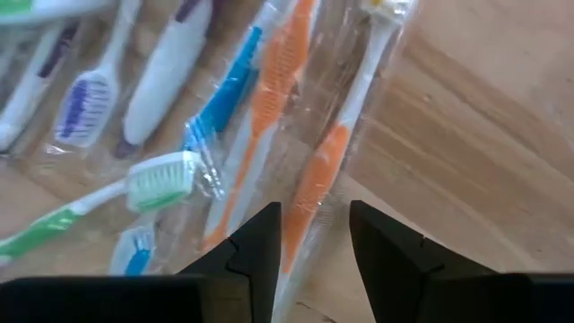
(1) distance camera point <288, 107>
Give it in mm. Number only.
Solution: 106
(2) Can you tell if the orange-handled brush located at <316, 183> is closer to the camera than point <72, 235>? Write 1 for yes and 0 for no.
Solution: 1
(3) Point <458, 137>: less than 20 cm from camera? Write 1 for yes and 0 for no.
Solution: 1
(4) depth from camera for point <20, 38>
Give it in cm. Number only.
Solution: 10.8
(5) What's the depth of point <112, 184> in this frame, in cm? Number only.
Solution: 12.7
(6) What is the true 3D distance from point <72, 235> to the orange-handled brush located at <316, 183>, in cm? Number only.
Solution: 12.2
